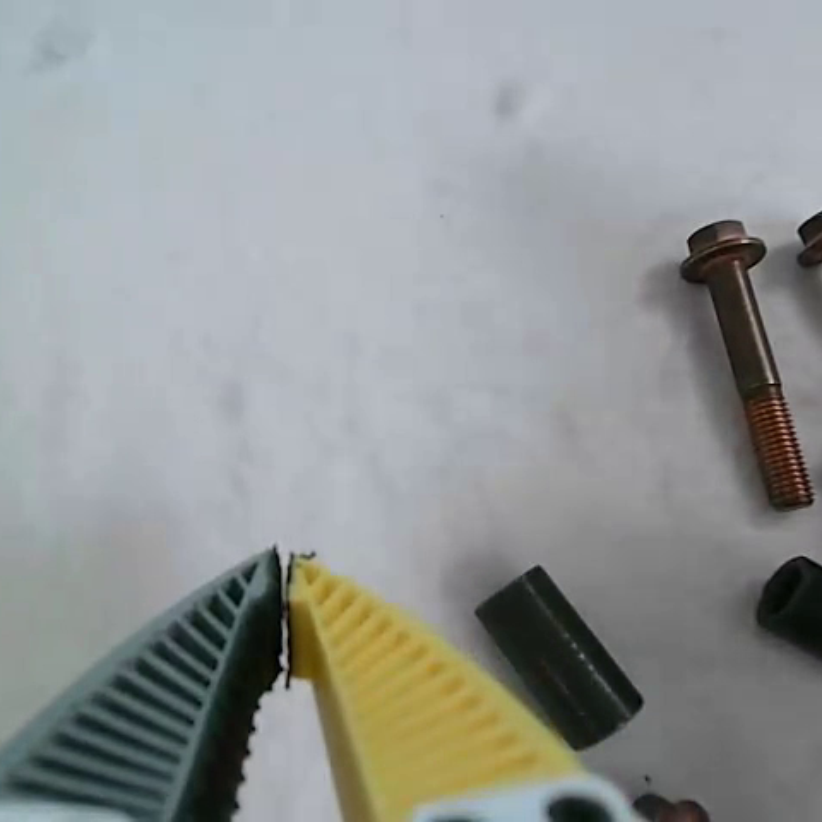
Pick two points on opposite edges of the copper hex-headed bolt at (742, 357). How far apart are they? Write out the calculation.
Real span ≈ 6.7 cm
Edge pixels: (716, 224), (771, 504)
Apparent span = √((771 - 716)² + (504 - 224)²) = 285 px
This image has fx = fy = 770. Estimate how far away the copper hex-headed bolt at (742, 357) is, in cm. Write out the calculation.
Distance = focal length × real span / apparent span = 770 × 6.7 / 285 = 18.1 cm
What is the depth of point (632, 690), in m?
0.152
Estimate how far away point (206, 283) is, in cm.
19.2
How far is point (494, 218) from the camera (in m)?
0.198
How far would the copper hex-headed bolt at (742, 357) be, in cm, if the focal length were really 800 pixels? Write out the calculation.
Distance = focal length × real span / apparent span = 800 × 6.7 / 285 = 18.8 cm
